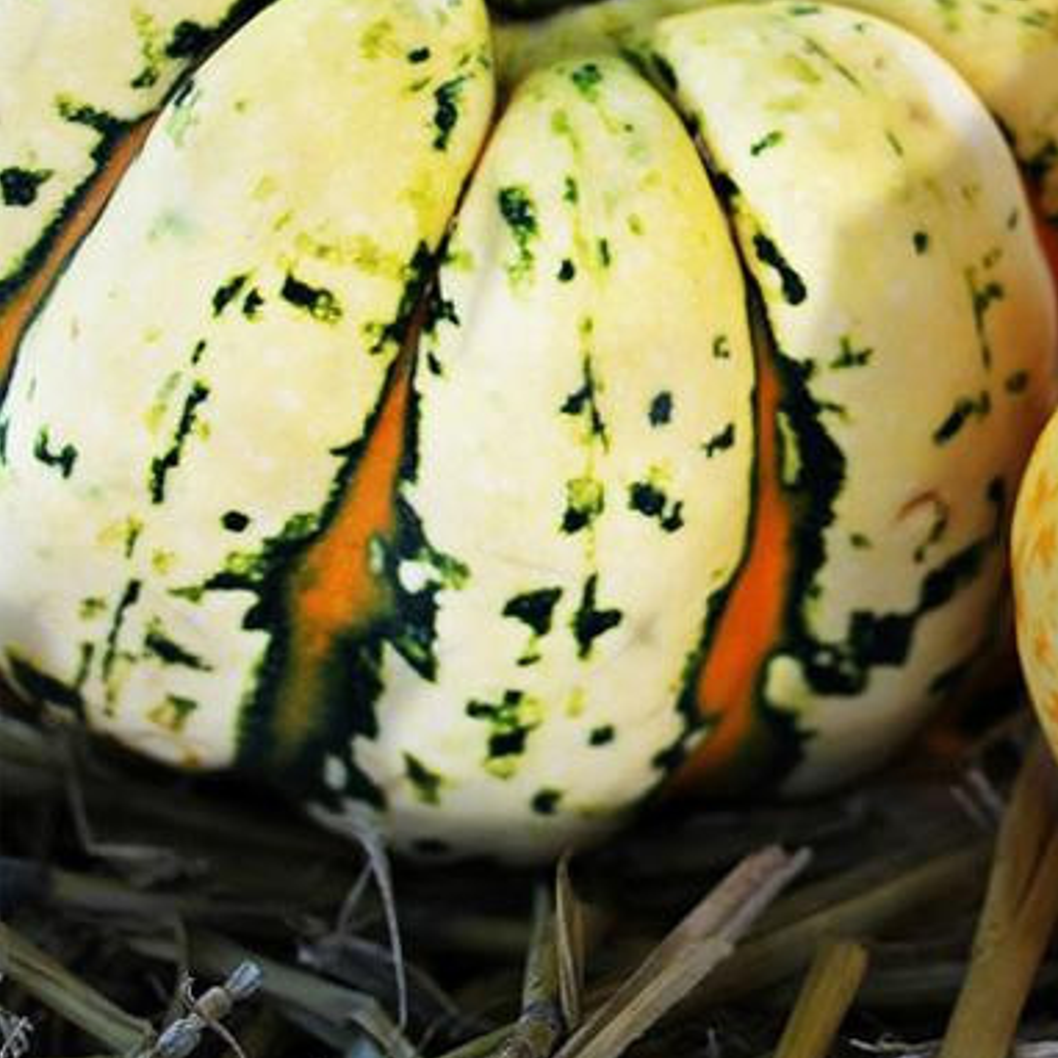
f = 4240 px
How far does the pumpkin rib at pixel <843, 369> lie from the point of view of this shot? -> ~42.0 cm
